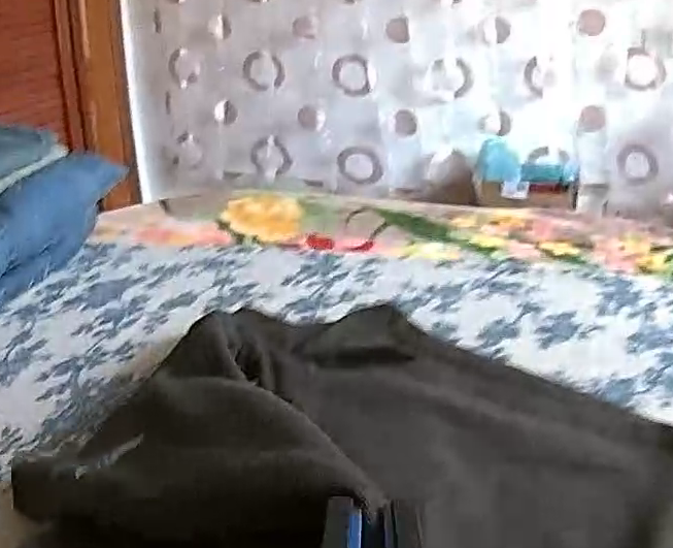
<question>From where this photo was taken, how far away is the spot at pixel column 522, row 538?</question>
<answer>9.0 inches</answer>
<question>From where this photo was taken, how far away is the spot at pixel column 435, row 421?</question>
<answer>11.8 inches</answer>
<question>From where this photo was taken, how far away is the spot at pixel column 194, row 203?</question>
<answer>56.6 inches</answer>
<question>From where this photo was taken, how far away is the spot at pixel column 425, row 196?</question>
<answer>86.5 inches</answer>
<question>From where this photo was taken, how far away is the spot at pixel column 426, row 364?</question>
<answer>13.5 inches</answer>
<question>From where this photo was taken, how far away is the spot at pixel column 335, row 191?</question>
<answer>89.6 inches</answer>
